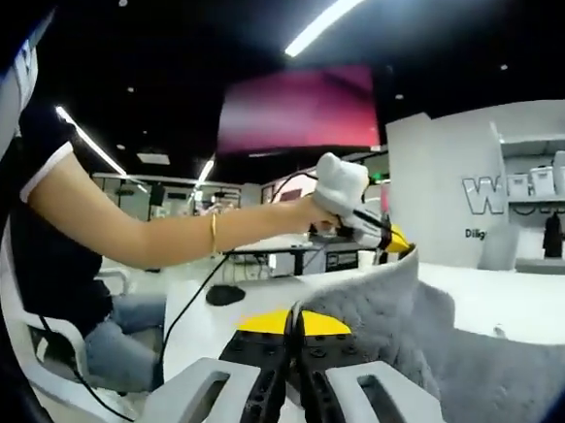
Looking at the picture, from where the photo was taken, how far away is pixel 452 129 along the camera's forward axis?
1952mm

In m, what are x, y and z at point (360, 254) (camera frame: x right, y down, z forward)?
(0.326, 0.180, 0.805)

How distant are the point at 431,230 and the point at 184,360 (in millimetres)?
2856

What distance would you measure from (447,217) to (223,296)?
2.780 metres

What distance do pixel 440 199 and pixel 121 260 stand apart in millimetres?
2989

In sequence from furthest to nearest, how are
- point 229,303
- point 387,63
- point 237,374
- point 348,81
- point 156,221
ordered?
point 387,63 → point 348,81 → point 229,303 → point 156,221 → point 237,374

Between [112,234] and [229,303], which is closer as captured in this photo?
[112,234]

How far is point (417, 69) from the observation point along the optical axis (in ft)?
4.990

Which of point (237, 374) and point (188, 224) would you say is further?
point (188, 224)

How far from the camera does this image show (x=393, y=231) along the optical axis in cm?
31.3

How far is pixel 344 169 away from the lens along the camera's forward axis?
272 mm

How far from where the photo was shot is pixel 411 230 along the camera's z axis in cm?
238.7

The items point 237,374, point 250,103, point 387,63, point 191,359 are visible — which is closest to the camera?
point 237,374

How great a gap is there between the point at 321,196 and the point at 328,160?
0.054 m

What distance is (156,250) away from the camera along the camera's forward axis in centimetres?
26.7

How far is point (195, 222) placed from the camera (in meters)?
0.292

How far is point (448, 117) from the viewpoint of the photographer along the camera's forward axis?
198.1 centimetres

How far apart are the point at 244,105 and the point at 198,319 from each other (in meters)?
0.764

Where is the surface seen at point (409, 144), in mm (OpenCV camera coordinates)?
(1839, -1001, 2483)

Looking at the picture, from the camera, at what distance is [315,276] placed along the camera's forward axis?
702mm

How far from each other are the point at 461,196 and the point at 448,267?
6.206ft

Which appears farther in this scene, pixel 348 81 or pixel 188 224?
pixel 348 81

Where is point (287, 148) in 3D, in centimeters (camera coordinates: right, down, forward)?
(1.7, -21.1, 67.1)
